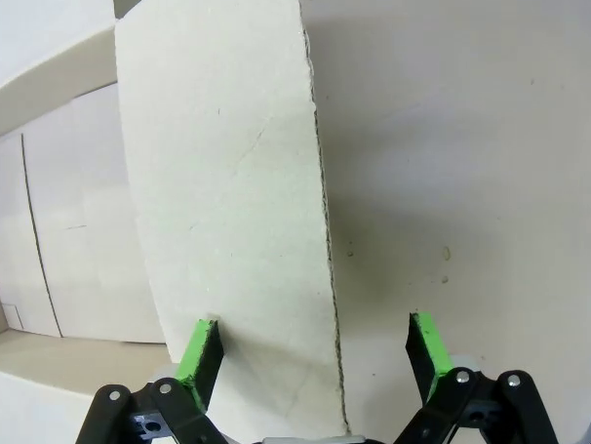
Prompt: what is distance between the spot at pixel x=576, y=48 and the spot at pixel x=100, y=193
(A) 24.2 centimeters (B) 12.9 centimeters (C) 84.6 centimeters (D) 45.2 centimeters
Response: D

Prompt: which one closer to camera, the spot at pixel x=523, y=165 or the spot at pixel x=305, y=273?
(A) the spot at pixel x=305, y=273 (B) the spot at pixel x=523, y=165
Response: A

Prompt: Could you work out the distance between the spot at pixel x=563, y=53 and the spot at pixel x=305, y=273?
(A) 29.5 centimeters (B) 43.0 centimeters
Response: A

